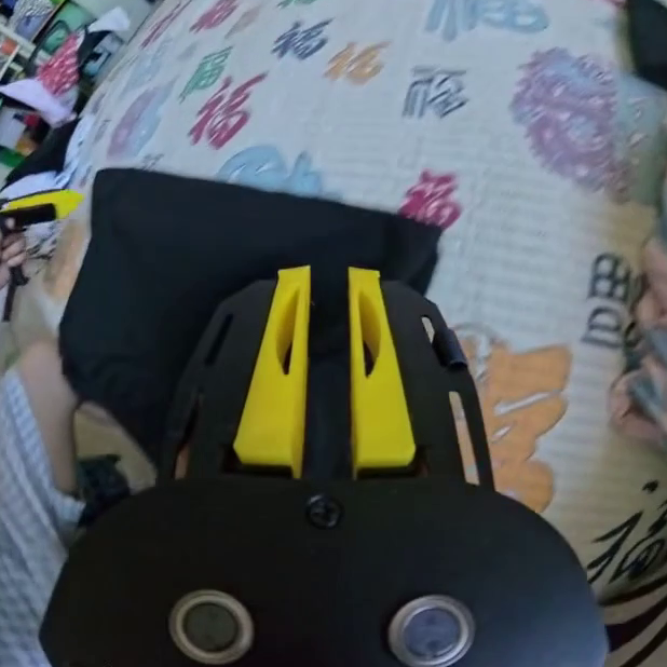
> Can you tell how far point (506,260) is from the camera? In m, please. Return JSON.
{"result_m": 0.19}
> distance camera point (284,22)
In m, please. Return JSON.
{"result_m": 0.26}
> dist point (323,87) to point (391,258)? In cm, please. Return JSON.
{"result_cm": 20}
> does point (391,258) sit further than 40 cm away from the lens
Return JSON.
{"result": false}
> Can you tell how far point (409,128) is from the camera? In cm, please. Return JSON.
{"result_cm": 21}
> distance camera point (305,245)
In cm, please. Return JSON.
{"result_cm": 24}
